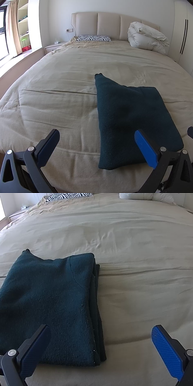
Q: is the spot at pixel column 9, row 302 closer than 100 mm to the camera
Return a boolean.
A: False
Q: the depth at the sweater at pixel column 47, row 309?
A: 219 mm
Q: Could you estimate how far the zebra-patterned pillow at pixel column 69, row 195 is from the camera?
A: 1289 mm
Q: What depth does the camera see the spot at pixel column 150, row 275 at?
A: 325 mm
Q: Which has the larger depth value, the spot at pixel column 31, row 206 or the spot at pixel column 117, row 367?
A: The spot at pixel column 31, row 206
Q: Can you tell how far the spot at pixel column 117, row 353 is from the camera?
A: 204 mm
